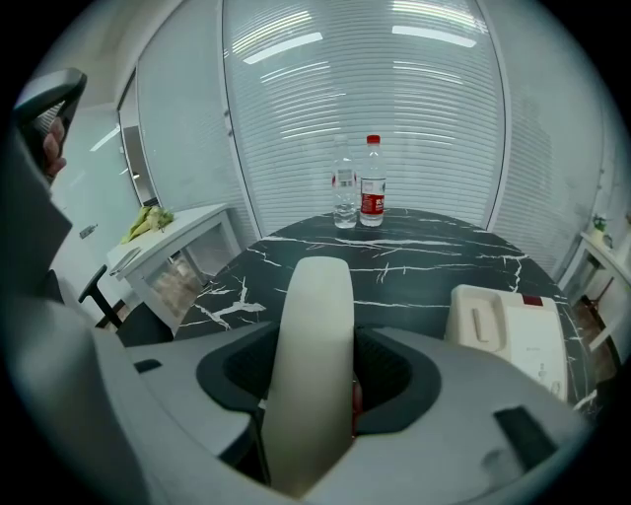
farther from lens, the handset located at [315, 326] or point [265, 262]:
point [265, 262]
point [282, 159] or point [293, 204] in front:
point [282, 159]
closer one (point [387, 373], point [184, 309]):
point [387, 373]
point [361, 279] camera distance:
23.0 cm
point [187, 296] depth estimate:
123.3 cm
